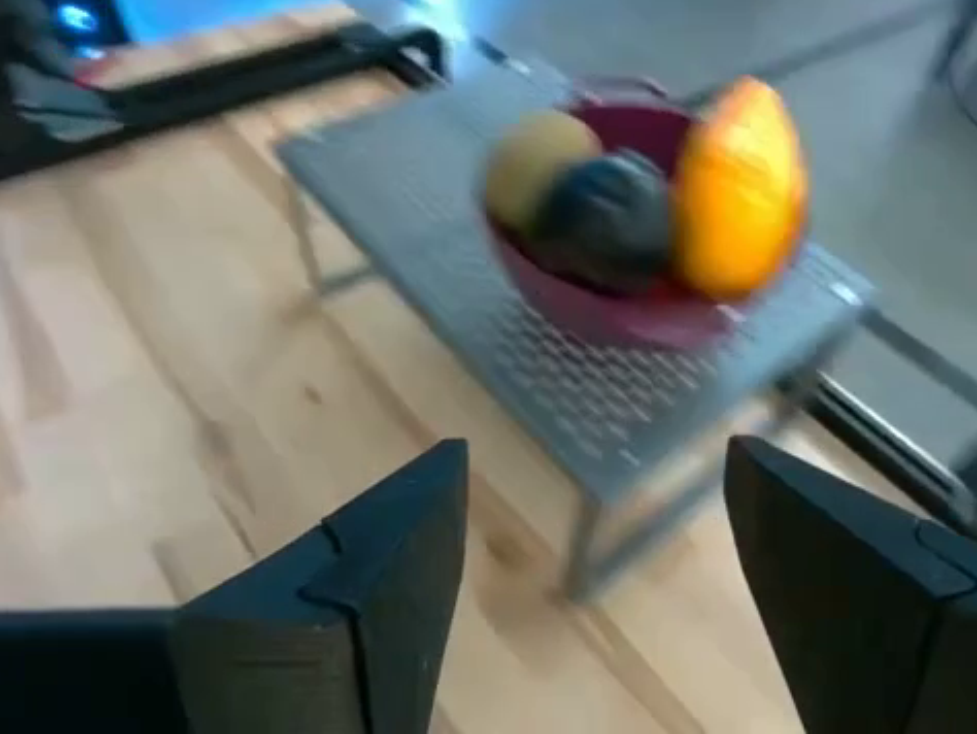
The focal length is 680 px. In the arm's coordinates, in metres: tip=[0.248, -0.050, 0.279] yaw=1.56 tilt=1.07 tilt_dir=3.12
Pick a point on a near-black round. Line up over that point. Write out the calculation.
Near-black round: at (604, 215)
Spot straight below the gripper: below the image
Error right in the image ≈ 0.010 m
Error up in the image ≈ 0.140 m
Image right, in the arm's axes = (cos(yaw), sin(yaw)) = (cos(1.56), sin(1.56)) = (0.011, 1.000)
Image up, in the arm's axes = (-sin(yaw), cos(yaw)) = (-1.000, 0.011)
Move = error right · image right + error up · image up = 0.010 · (0.011, 1.000) + 0.140 · (-1.000, 0.011) = (-0.140, 0.012) m
Target = tip + move = (0.248, -0.050) + (-0.140, 0.012) = (0.108, -0.038) m
Distance to move = √((-0.140)² + 0.012²) = 0.141 m
Lined up before the move (within 0.02 m)? 0.141 ≥ 0.02, so no
